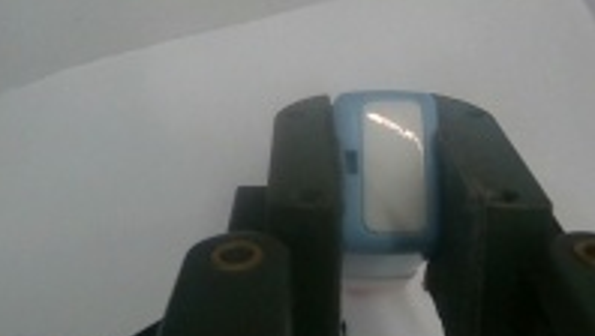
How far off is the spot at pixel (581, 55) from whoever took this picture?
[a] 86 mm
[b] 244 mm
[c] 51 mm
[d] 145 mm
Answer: d
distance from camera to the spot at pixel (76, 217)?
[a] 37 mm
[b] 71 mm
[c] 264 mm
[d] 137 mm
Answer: d
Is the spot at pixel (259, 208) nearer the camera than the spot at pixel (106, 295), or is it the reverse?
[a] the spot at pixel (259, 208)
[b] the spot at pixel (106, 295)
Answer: a
